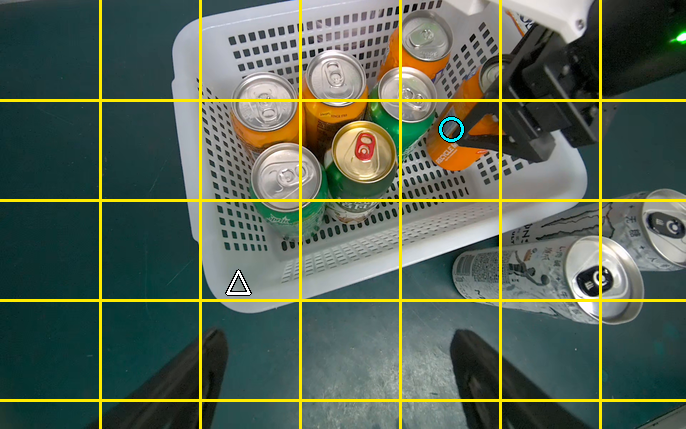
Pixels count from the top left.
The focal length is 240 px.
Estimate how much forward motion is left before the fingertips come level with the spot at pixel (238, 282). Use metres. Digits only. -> 0.080
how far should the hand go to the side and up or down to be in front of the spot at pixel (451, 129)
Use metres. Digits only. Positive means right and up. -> [+0.112, +0.044]
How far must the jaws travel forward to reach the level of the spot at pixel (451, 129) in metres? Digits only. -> 0.185
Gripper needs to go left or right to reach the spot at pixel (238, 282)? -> left
